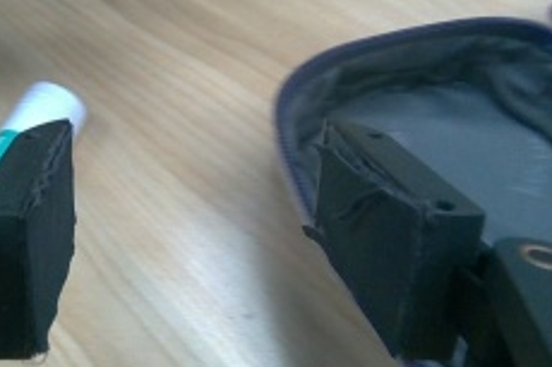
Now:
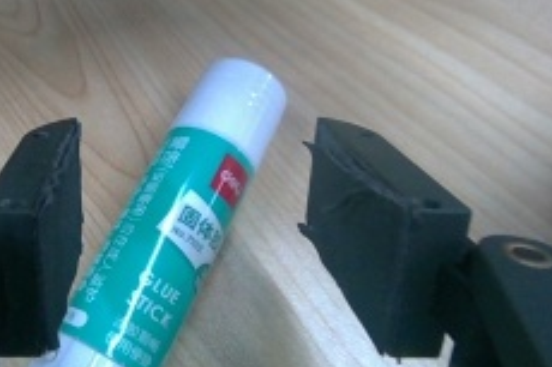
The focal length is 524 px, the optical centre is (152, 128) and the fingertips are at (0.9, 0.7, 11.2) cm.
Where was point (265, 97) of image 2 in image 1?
[67, 107]
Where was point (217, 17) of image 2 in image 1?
[54, 57]
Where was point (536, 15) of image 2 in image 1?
[280, 38]
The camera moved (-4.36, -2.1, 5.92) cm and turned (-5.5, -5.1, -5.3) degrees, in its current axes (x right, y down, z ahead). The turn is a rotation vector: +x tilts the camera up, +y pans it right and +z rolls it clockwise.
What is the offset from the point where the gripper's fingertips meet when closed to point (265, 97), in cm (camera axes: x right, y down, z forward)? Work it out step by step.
Match in image 1: (67, 107)
Lens distortion: small
With the camera's turn undone = (67, 107) rotated by (5.5, 5.1, 5.3) degrees = (118, 51)
Shift in x = 118 - 265 = -147 px
Pixels from centre = 118 - 152 = -34 px
Depth = (focal length × move right - pixels from centre × move ahead) / shift = (524 × (-4.36) - (-34) × 5.92) / (-147) = (-2284.64 - (-201.28)) / (-147) = -2083.36 / (-147) = 14.2 cm
Right of the camera = (x - centre x) × depth / focal length = (265 - 152) × 14.2 / 524 = 3.1 cm
Down from the camera = (y - centre y) × depth / focal length = (97 - 128) × 14.2 / 524 = -0.8 cm
From the fingertips = (right, down, depth) - fingertips = (3.1, -0.8, 14.2) - (0.9, 0.7, 11.2) = (2.2, -1.5, 3.0) cm
Between the fingers? no
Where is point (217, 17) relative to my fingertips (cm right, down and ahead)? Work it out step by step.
Match in image 1: (54, 57)
Lens distortion: small
With the camera's turn undone = (54, 57) rotated by (5.5, 5.1, 5.3) degrees = (110, -1)
Shift in x = 110 - 217 = -107 px
Pixels from centre = 110 - 152 = -42 px
Depth = (focal length × move right - pixels from centre × move ahead) / shift = (524 × (-4.36) - (-42) × 5.92) / (-107) = (-2284.64 - (-248.64)) / (-107) = -2036 / (-107) = 19.0 cm
Right of the camera = (x - centre x) × depth / focal length = (217 - 152) × 19.0 / 524 = 2.4 cm
Down from the camera = (y - centre y) × depth / focal length = (17 - 128) × 19.0 / 524 = -4.0 cm
From the fingertips = (right, down, depth) - fingertips = (2.4, -4.0, 19.0) - (0.9, 0.7, 11.2) = (1.5, -4.7, 7.8) cm
Between the fingers? no
